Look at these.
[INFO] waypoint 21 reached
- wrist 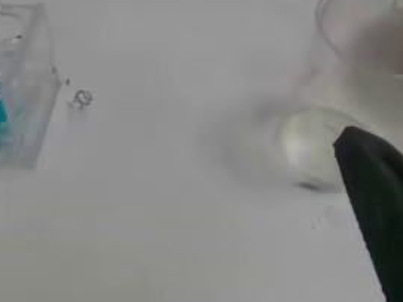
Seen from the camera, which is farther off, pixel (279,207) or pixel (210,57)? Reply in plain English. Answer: Of pixel (279,207) and pixel (210,57), the one sitting further away is pixel (210,57).
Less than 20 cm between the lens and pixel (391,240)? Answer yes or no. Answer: yes
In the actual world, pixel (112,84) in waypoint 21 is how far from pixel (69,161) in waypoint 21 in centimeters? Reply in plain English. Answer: From pixel (112,84) in waypoint 21 to pixel (69,161) in waypoint 21 it is 7.9 cm.
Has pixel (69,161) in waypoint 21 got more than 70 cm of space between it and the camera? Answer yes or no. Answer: no
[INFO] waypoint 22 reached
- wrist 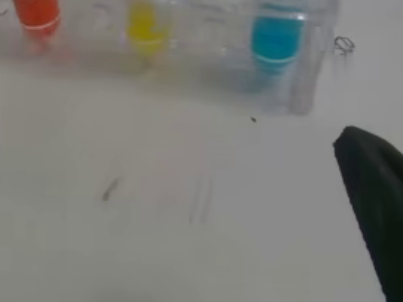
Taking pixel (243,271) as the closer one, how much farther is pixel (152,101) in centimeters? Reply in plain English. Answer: Subtracting the depth of pixel (243,271) from that of pixel (152,101) gives 6.3 cm.
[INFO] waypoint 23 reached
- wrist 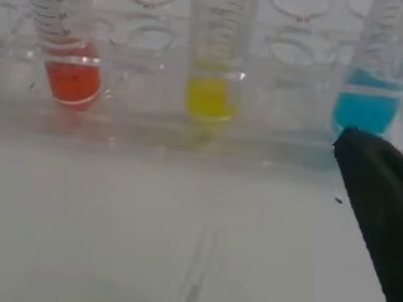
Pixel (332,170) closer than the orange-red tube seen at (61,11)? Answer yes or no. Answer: no
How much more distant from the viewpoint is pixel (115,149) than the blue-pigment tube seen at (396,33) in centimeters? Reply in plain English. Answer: From the viewpoint, pixel (115,149) is farther than the blue-pigment tube seen at (396,33) by approximately 5.7 cm.
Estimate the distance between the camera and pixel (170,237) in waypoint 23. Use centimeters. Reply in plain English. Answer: Seen from the camera, pixel (170,237) in waypoint 23 lies at a depth of 24.3 cm.
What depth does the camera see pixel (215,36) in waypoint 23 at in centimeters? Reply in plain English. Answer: The range from the camera to pixel (215,36) in waypoint 23 is 22.7 cm.
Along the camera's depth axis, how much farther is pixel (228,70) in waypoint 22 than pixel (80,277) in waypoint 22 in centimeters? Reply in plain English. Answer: Compared with pixel (80,277) in waypoint 22, pixel (228,70) in waypoint 22 is farther from the lens by 8.8 cm.
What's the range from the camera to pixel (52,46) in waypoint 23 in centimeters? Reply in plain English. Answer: Pixel (52,46) in waypoint 23 appears at a camera distance of 22.1 cm.
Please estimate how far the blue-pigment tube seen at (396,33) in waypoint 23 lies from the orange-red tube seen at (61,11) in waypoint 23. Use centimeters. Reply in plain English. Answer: The straight-line distance between the blue-pigment tube seen at (396,33) in waypoint 23 and the orange-red tube seen at (61,11) in waypoint 23 is 14.1 cm.
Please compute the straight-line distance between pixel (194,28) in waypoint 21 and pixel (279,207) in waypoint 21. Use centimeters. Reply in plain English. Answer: Straight-line distance, pixel (194,28) in waypoint 21 to pixel (279,207) in waypoint 21: 17.9 cm.
